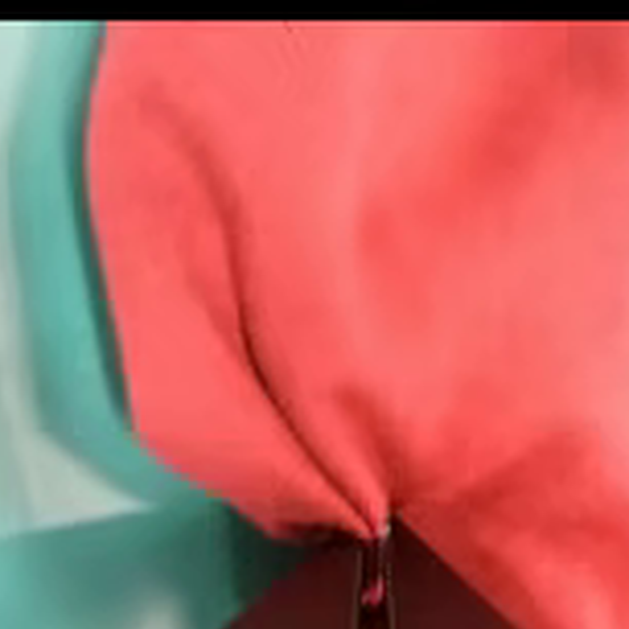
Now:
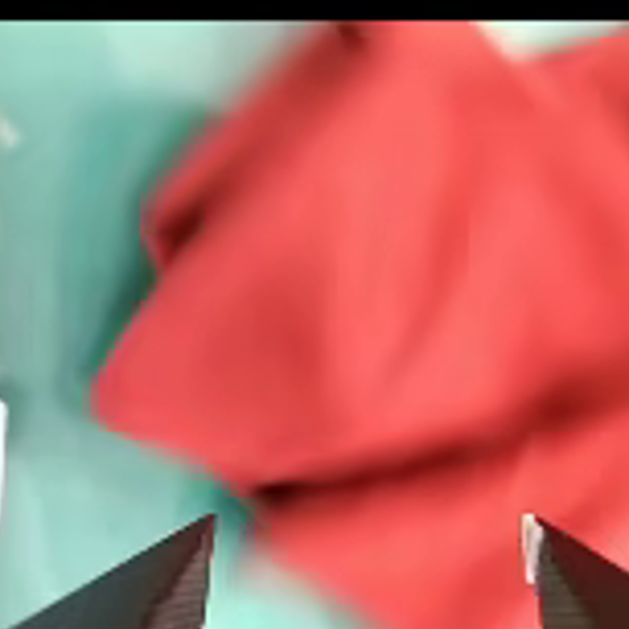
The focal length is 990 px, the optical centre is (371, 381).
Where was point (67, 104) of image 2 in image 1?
out of view
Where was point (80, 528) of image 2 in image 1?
out of view
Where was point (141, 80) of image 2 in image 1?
out of view
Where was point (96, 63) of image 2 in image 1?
out of view
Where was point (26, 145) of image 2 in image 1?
out of view
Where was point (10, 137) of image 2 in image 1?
out of view
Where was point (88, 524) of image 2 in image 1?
out of view
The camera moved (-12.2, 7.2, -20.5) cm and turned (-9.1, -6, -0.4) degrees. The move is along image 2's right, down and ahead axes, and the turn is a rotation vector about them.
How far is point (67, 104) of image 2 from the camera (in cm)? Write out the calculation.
Match in image 1: out of view, so can't triangulate
Estimated depth ≈ 27.5 cm
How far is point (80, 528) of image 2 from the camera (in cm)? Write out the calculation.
Match in image 1: out of view, so can't triangulate
Estimated depth ≈ 28.8 cm
